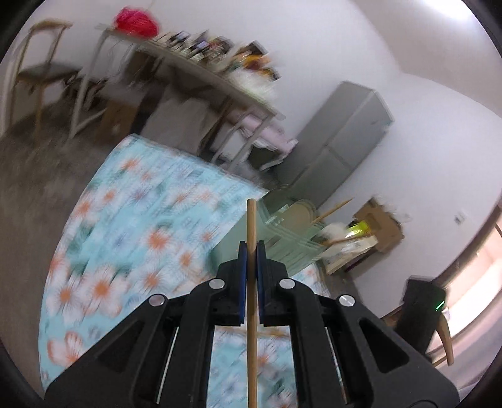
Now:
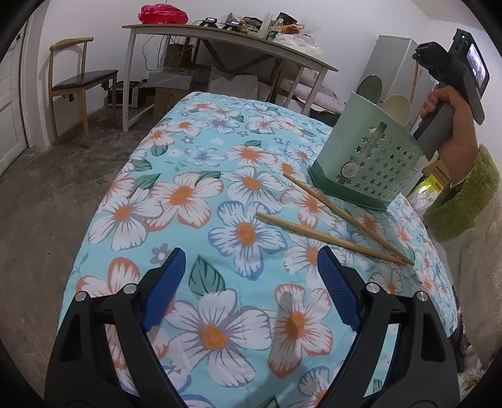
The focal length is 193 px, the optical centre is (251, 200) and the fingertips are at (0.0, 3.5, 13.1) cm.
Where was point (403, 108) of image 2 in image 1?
[304, 216]
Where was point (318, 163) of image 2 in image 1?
[219, 248]
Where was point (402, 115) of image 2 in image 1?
[302, 223]
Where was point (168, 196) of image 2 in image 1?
[94, 288]
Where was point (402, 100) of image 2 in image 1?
[304, 210]
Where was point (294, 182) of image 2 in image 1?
[188, 274]
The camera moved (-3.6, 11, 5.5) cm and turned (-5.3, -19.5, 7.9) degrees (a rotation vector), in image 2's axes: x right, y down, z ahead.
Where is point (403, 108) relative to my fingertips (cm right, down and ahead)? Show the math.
In image 1: (304, 216)
Lens distortion: too large to triangulate
Depth: about 17.3 cm
Right of the camera: about 19.9 cm
Down from the camera: about -12.0 cm
From the fingertips = (right, down, depth) - fingertips = (19.9, -12.0, 17.3) - (0.0, 3.5, 13.1) = (19.9, -15.5, 4.2) cm
Between the fingers? no
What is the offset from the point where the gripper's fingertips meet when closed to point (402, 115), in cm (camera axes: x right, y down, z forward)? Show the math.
In image 1: (302, 223)
Lens distortion: too large to triangulate
Depth: about 17.6 cm
Right of the camera: about 19.7 cm
Down from the camera: about -11.1 cm
From the fingertips = (right, down, depth) - fingertips = (19.7, -11.1, 17.6) - (0.0, 3.5, 13.1) = (19.7, -14.6, 4.5) cm
Between the fingers? no
